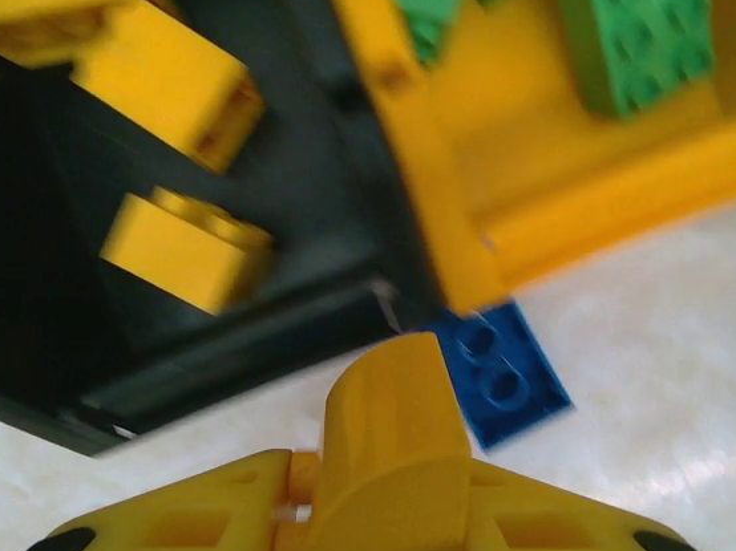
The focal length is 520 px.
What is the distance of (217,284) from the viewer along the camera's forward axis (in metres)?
0.137

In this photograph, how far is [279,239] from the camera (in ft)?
0.604

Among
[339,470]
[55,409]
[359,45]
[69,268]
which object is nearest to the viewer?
[339,470]

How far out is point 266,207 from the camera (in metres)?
0.184

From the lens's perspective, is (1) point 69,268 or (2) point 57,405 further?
(1) point 69,268

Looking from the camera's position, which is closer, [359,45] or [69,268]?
[359,45]

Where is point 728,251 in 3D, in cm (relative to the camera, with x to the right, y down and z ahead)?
(12.4, -0.8, 18.0)

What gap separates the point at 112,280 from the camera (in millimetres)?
187

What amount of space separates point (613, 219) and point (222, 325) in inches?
4.50

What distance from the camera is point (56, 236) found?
6.72 inches

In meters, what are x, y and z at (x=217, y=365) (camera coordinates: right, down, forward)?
(-0.043, 0.026, 0.146)

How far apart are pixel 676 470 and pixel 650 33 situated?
0.471 ft

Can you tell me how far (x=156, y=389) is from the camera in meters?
0.147

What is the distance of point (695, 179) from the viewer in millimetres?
140

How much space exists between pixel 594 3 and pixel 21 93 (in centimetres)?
18.8

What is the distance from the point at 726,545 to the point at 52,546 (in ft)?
0.702

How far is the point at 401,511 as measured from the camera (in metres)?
0.065

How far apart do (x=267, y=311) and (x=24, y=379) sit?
0.066 metres

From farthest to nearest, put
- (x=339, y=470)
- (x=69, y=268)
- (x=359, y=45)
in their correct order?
1. (x=69, y=268)
2. (x=359, y=45)
3. (x=339, y=470)

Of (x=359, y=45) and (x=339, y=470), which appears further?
(x=359, y=45)

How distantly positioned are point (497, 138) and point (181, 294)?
113 mm

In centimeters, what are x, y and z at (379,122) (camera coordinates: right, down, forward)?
(0.2, -3.0, 10.5)

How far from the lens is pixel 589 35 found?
151 mm
